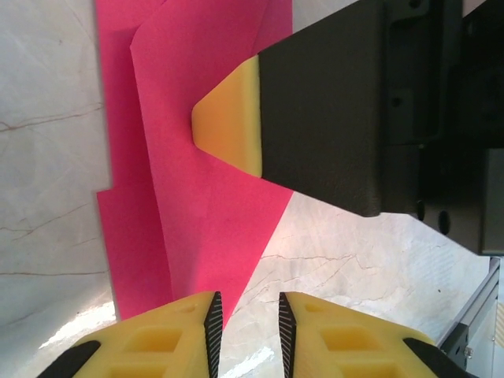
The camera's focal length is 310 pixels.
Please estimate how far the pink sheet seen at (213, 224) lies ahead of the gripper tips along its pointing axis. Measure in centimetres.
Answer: Something like 4.3 centimetres.
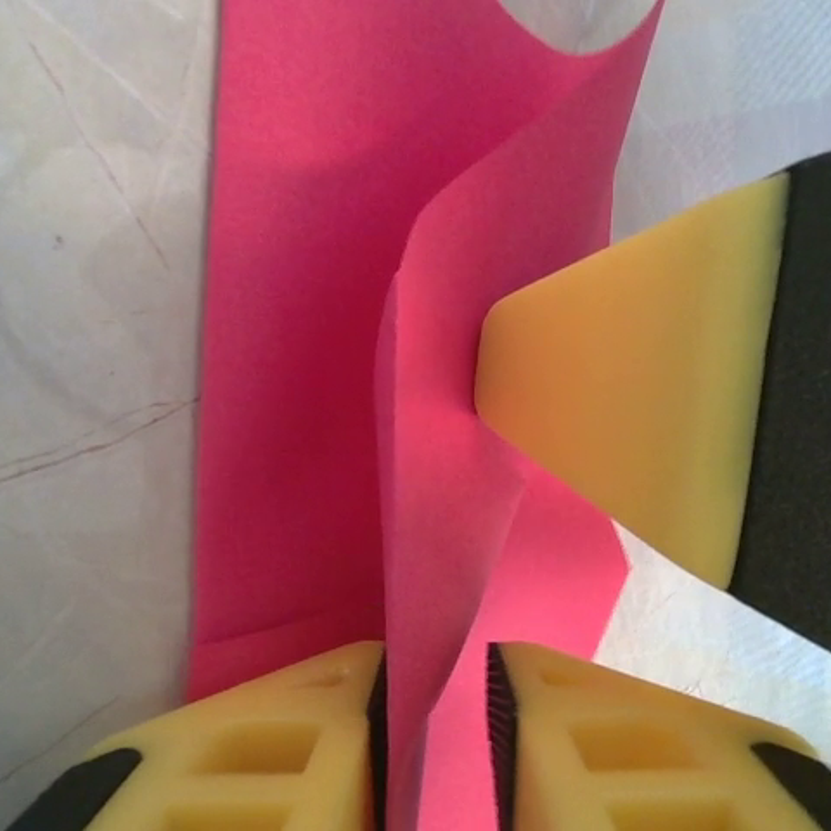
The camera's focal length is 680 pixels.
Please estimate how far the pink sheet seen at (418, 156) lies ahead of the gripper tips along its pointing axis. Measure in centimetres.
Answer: Something like 3.8 centimetres.
